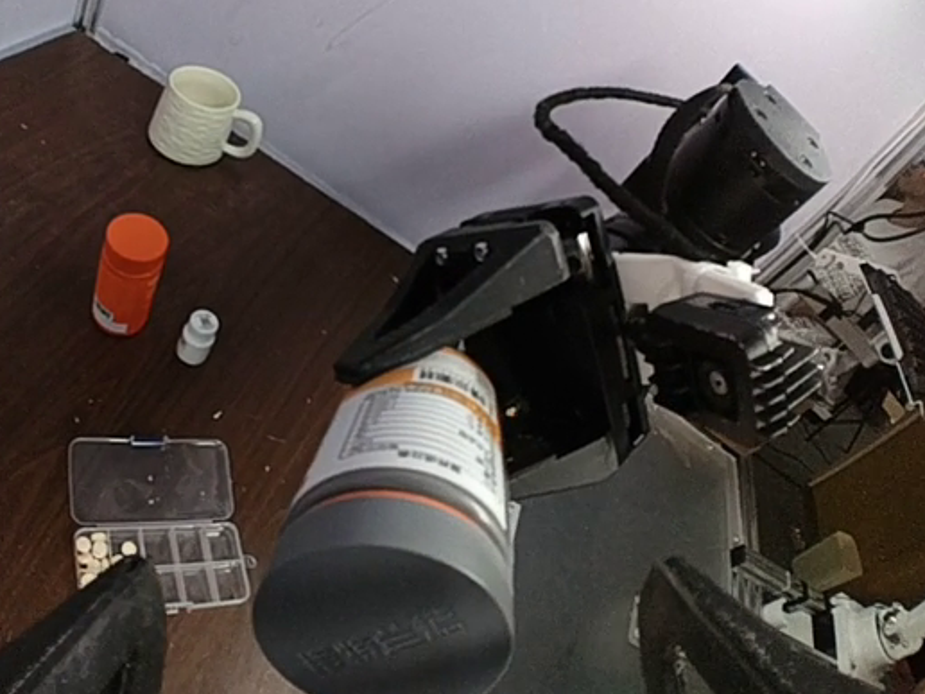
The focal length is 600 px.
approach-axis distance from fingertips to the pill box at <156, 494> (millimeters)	262
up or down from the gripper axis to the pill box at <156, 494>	down
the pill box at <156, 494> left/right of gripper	left
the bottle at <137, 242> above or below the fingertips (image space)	above
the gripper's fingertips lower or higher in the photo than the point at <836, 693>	higher
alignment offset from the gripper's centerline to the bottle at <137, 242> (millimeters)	left 211; down 66
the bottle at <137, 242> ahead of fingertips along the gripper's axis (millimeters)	356
